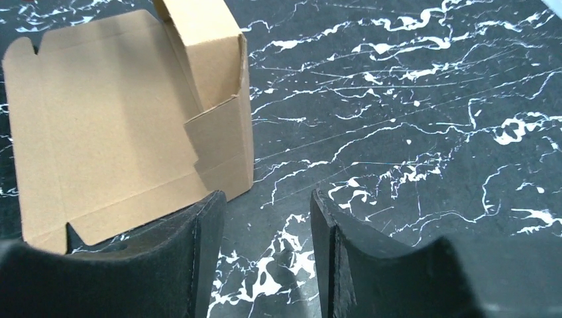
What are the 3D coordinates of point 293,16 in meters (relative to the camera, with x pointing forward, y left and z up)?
(0.343, -0.015, 0.174)

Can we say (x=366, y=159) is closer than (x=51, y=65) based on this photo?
Yes

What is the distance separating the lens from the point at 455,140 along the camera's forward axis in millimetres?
282

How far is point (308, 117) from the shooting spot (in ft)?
0.933

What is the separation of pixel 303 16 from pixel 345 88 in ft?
0.376

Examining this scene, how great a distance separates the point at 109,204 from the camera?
236 millimetres

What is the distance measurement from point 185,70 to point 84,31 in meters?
0.128

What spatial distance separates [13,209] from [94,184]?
0.065 meters

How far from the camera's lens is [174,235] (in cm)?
8.4

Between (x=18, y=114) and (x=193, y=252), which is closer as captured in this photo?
(x=193, y=252)

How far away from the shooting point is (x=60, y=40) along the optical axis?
0.306 meters

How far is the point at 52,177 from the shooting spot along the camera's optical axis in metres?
0.243

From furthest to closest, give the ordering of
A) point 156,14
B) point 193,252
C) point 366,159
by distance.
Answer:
point 156,14, point 366,159, point 193,252

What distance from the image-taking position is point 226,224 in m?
0.237

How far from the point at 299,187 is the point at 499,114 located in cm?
22.9

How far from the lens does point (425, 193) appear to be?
25.7 centimetres

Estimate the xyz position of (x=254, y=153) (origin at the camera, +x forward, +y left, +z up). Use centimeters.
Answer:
(26.5, 2.5, 0.8)

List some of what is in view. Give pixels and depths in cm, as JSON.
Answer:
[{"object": "box", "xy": [112, 125], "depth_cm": 26.7}]
